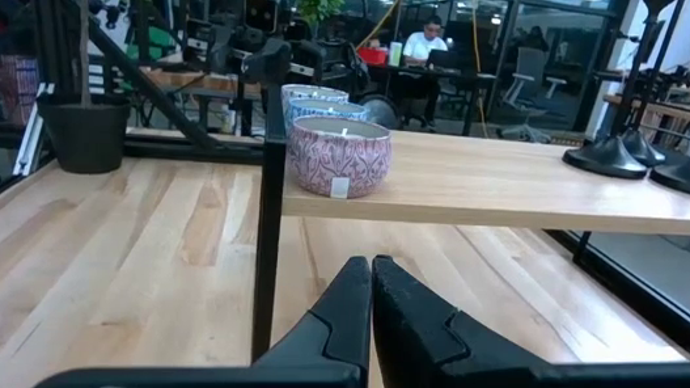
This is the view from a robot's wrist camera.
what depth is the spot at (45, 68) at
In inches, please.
24.2 in.
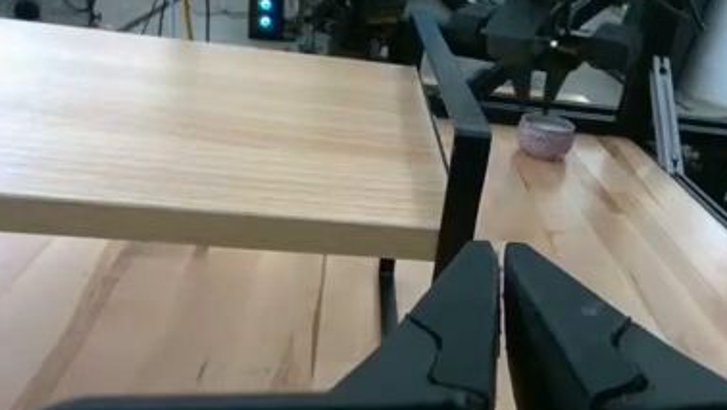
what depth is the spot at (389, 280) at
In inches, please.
16.7 in.
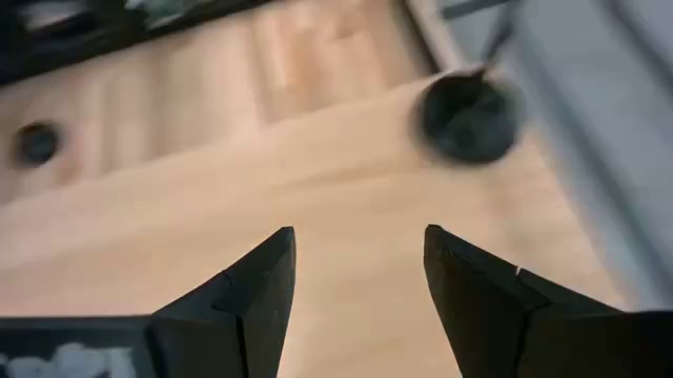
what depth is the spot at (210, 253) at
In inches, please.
8.9 in.
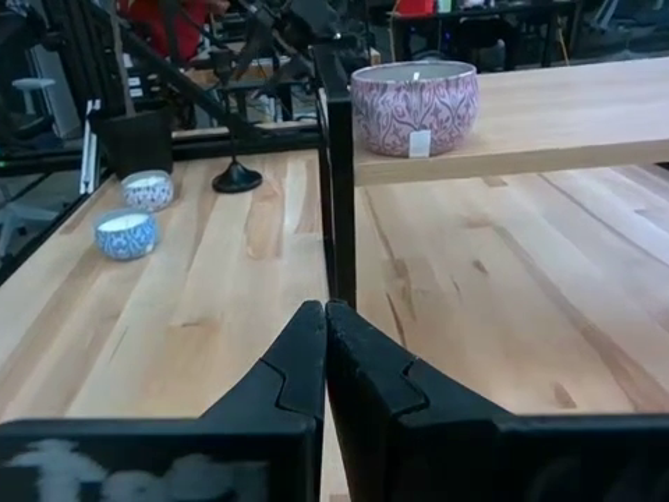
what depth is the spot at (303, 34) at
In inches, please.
22.2 in.
